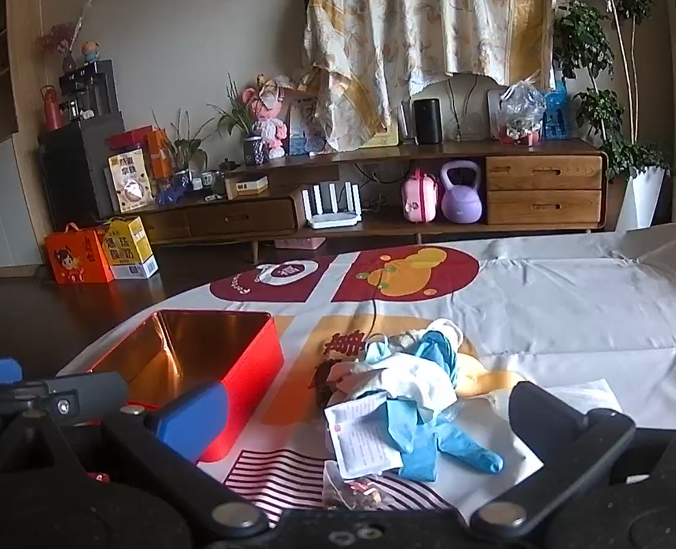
1. Which is the far one, the spot at pixel (56, 48) or the spot at pixel (12, 237)? Answer in JSON.
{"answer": "spot at pixel (12, 237)"}
2. How far does the camera sit from the spot at pixel (365, 122), in cm? Answer in JSON.
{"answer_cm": 202}
3. Measure the straight-line distance from the spot at pixel (130, 97) to the spot at pixel (421, 74). Answer in cm. Answer in JSON.
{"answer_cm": 171}
4. Which has more distance from the camera: the spot at pixel (445, 152) or the spot at pixel (130, 97)? Answer in JSON.
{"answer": "spot at pixel (130, 97)"}
5. Let me know the depth of the spot at pixel (629, 88). Answer in cm. Answer in JSON.
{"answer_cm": 153}
6. Estimate the camera's range to the spot at pixel (421, 74). Answer in cm. Answer in JSON.
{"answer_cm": 185}
7. Taking depth into account, what's the distance between the spot at pixel (445, 152) and the spot at pixel (12, 237), in cm? Answer in JSON.
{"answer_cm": 293}
